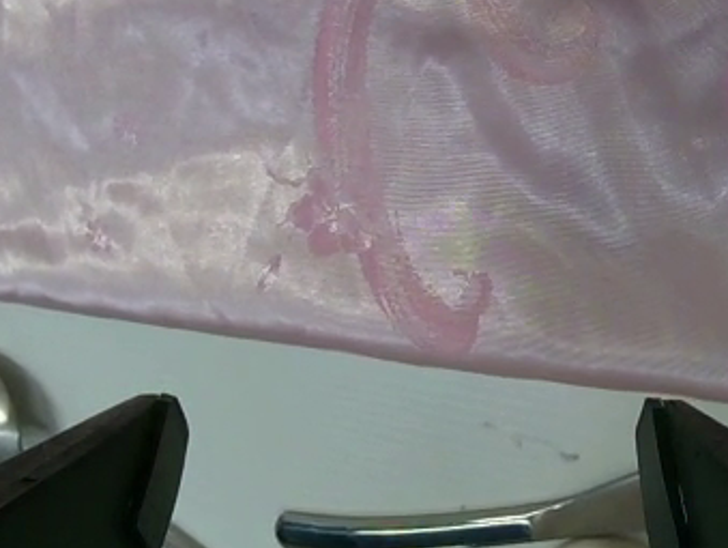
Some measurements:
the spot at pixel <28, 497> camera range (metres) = 0.103
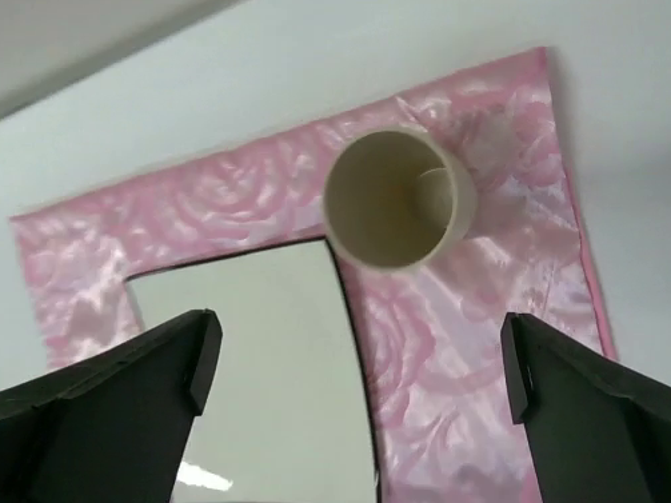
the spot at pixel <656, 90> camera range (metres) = 0.288
